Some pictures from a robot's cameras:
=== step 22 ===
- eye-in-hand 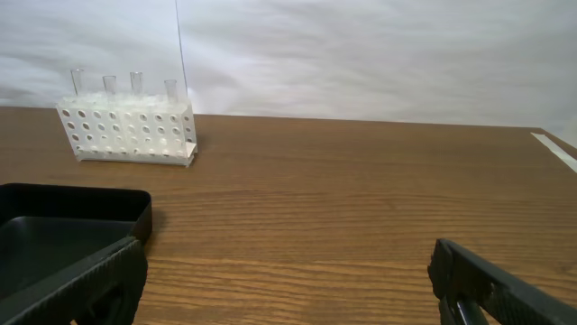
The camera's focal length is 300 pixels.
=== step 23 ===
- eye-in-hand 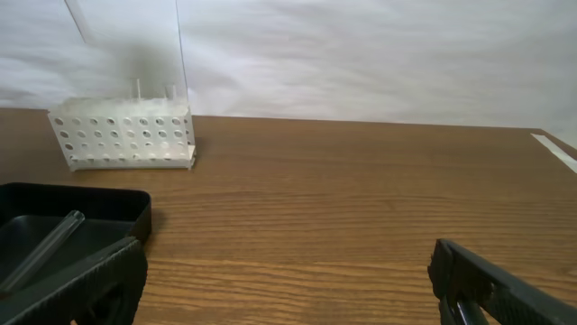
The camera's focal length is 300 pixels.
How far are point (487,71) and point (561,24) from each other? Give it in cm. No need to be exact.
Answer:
13
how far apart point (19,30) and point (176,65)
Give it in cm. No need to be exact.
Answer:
28
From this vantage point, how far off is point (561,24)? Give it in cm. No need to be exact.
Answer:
54
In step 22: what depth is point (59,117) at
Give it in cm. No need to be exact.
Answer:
58
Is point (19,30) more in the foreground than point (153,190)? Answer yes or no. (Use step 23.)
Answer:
no
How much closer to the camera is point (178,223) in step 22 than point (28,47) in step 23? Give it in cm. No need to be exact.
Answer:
20
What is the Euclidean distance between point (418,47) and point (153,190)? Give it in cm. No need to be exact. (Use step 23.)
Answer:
53
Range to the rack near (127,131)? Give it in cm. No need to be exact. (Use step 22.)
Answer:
41
